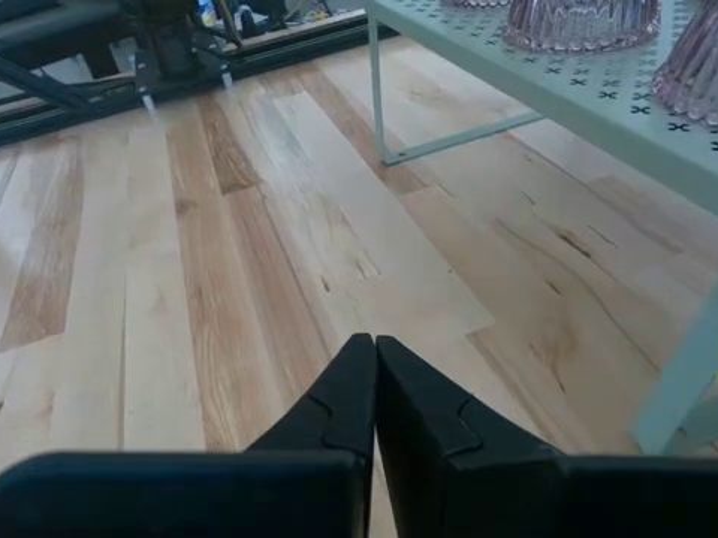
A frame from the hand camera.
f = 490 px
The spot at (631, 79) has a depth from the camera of 0.20 metres.
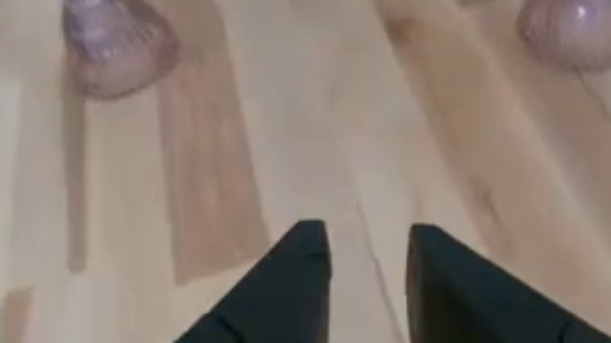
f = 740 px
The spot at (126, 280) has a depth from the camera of 0.34 metres.
